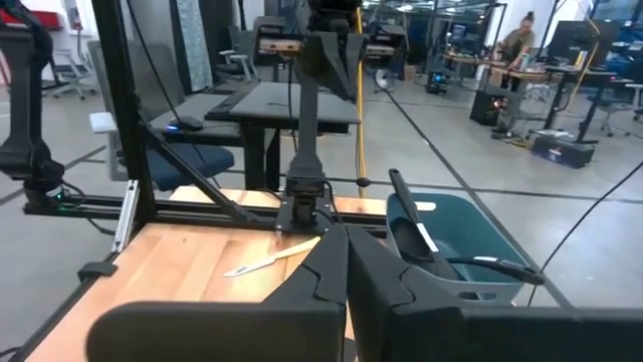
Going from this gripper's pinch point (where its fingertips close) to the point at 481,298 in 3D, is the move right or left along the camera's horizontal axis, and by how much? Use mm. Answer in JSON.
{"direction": "right", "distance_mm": 235}

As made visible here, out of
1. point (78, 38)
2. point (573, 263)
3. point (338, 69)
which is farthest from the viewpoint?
point (78, 38)

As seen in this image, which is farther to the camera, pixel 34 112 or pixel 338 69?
pixel 34 112

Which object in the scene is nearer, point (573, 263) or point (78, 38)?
point (573, 263)

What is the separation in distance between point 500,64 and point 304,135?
5.174 m

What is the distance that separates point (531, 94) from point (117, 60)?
18.843 ft

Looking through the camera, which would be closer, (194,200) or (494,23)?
(194,200)

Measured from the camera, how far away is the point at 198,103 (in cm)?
145.6

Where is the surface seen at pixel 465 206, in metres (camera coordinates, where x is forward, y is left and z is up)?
(0.687, -0.312, -0.049)

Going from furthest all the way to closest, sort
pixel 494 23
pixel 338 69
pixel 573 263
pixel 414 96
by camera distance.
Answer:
1. pixel 414 96
2. pixel 494 23
3. pixel 573 263
4. pixel 338 69

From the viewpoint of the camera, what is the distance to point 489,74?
16.727 feet

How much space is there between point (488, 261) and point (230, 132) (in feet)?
3.042

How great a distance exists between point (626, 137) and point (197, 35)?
21.331 ft

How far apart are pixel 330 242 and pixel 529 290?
88.11 inches

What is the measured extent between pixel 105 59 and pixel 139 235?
356mm

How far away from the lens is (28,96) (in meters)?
0.640

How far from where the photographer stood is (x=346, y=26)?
14.69 inches

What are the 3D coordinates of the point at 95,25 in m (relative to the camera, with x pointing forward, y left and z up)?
(0.562, 0.387, 0.275)

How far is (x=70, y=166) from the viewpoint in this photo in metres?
2.795

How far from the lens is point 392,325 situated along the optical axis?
0.194 ft

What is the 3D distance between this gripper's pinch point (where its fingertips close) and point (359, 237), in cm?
1.6

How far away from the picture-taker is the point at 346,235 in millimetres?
94

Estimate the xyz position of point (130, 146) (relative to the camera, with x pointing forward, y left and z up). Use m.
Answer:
(0.659, 0.383, 0.075)

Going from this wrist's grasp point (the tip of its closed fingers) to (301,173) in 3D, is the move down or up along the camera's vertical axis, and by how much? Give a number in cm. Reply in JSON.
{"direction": "up", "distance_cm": 3.9}

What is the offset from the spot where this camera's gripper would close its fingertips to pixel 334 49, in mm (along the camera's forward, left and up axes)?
(249, -7, 166)

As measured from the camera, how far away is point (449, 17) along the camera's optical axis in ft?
19.081

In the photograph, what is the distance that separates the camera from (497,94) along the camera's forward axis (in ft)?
15.769
